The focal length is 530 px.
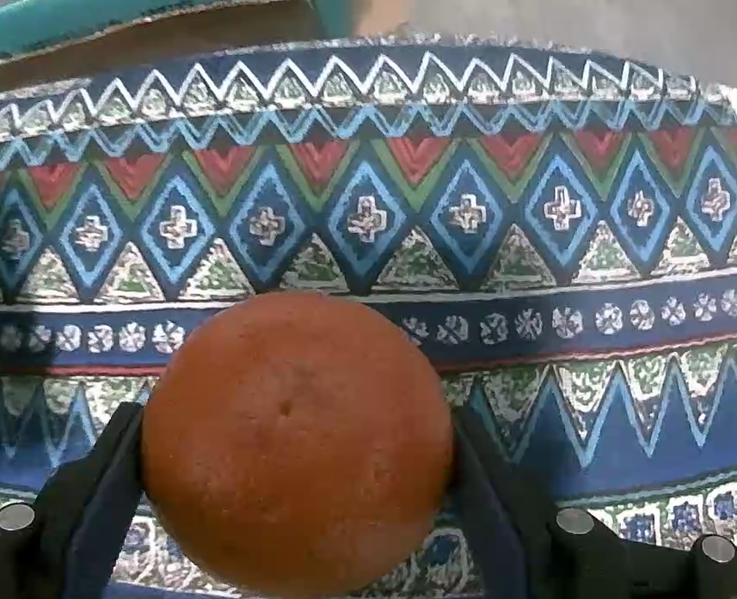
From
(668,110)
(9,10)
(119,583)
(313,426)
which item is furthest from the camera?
(9,10)

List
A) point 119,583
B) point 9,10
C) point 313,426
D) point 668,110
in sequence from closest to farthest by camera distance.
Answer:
point 313,426 < point 119,583 < point 668,110 < point 9,10

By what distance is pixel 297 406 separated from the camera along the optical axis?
0.09 metres

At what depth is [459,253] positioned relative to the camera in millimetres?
186

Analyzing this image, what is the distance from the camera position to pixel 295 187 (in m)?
0.19

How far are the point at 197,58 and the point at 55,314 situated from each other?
0.382 ft

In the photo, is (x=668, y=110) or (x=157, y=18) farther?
(x=157, y=18)

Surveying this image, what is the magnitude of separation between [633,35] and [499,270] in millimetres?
785

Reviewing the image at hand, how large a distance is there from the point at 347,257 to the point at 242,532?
0.11 m

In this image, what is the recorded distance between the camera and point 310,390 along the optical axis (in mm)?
94

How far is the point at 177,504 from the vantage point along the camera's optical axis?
0.305 ft

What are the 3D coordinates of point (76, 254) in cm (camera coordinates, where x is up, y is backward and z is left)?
(1.7, -18.4, 11.3)

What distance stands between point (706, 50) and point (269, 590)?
3.330 feet

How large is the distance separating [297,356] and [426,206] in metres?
0.11

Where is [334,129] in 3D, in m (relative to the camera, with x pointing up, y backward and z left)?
(0.062, -0.187, 0.012)

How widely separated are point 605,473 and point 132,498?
14.9 centimetres

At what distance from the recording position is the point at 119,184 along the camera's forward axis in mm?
184

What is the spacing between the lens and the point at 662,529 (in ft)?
0.50

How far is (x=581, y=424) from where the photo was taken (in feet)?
0.56

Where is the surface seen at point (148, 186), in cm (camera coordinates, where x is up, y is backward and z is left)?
(4.3, -18.5, 8.2)

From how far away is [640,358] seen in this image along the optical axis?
0.568 ft

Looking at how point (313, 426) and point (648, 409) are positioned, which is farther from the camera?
point (648, 409)

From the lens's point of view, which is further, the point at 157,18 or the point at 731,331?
the point at 157,18
